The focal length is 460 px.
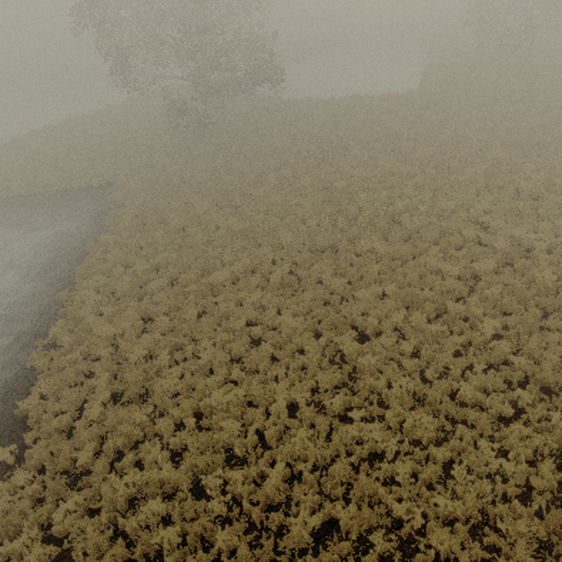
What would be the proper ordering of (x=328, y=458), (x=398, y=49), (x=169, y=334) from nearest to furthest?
(x=328, y=458) → (x=169, y=334) → (x=398, y=49)

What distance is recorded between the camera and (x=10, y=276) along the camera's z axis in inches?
868

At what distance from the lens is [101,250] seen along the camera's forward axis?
21645 mm

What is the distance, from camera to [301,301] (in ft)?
52.4

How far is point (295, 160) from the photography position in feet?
86.3

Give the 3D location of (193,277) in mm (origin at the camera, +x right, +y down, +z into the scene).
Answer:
(-3296, -254, 18095)

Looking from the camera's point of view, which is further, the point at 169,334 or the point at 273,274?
the point at 273,274

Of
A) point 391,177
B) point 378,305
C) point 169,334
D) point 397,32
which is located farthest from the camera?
point 397,32

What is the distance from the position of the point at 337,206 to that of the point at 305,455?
41.9 ft

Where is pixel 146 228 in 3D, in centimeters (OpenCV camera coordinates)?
(-620, -256, 2185)

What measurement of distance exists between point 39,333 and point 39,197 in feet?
51.8

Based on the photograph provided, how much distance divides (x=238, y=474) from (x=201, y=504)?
0.91 metres

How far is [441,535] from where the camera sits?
29.6 ft

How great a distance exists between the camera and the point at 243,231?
2063 cm

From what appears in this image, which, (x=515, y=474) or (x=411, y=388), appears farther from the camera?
(x=411, y=388)

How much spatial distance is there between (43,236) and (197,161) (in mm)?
9695

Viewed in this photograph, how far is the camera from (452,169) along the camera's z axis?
2237 cm

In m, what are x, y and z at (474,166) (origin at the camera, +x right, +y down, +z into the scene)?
(9.81, -5.83, 21.73)

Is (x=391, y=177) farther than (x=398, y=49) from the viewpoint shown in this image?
No

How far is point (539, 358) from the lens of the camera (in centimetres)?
1153

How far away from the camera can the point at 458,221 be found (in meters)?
17.3
